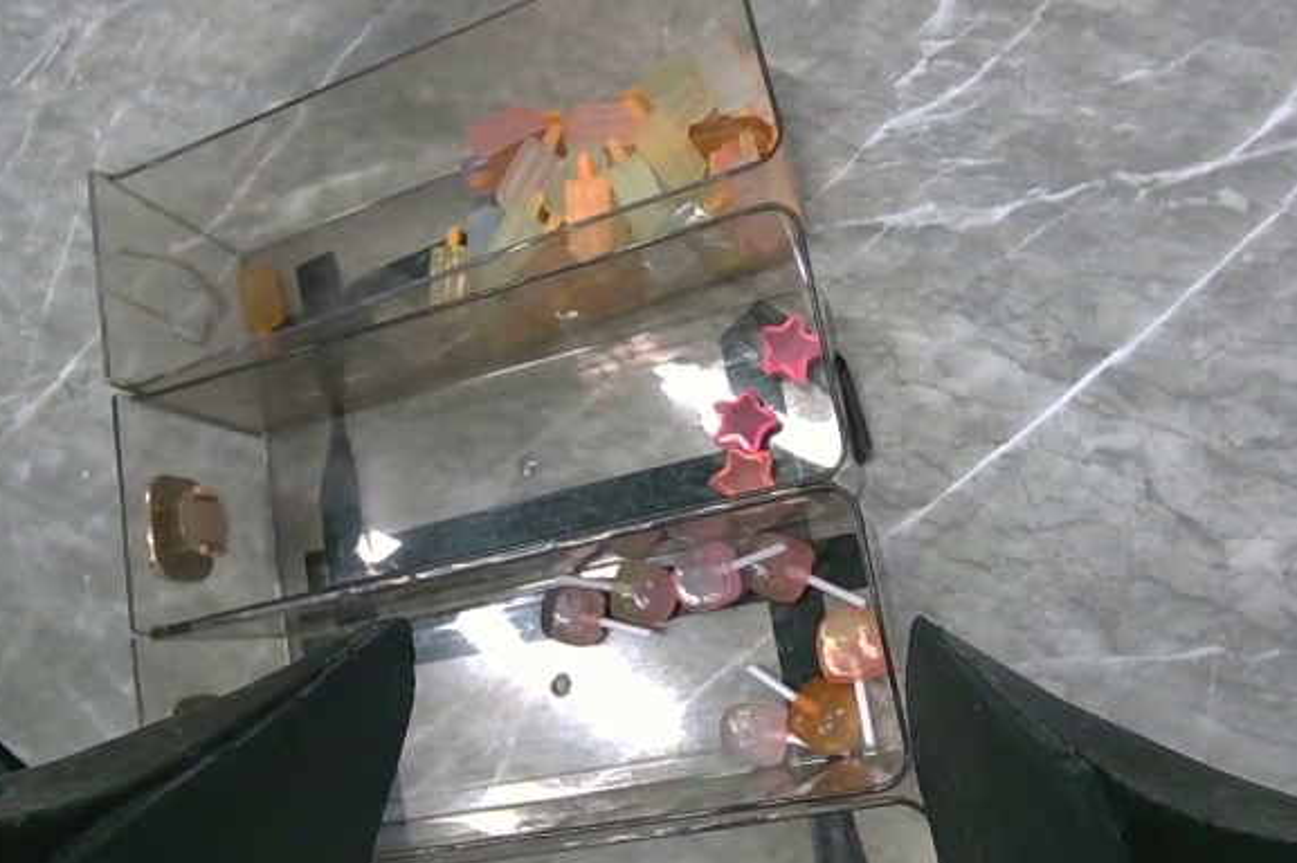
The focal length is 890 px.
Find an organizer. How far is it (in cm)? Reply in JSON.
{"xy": [214, 234], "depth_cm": 36.5}
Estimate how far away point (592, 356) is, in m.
0.313
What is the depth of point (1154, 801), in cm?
7.4
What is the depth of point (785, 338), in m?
0.289
